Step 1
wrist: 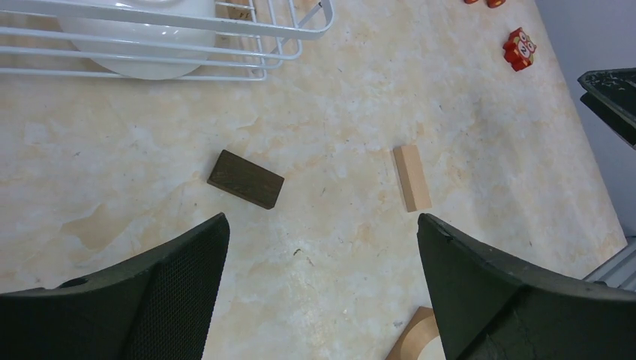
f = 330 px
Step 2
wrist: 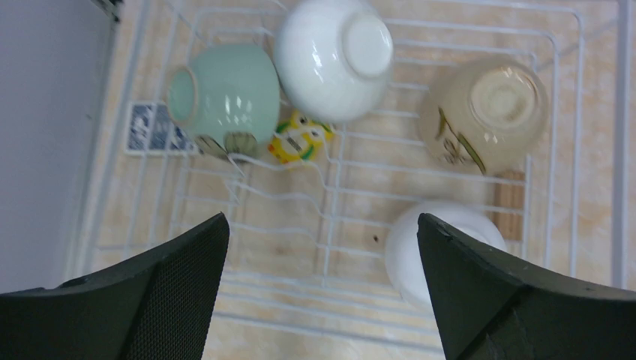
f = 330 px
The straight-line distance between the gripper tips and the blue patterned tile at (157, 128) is 305 mm.
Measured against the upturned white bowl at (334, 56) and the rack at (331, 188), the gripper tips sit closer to the upturned white bowl.
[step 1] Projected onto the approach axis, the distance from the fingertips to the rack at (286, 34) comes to 140 mm.
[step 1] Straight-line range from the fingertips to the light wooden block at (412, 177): 239 mm.
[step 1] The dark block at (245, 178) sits 147 mm from the gripper's fingertips.
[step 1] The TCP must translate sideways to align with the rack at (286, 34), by 26 mm to the left.
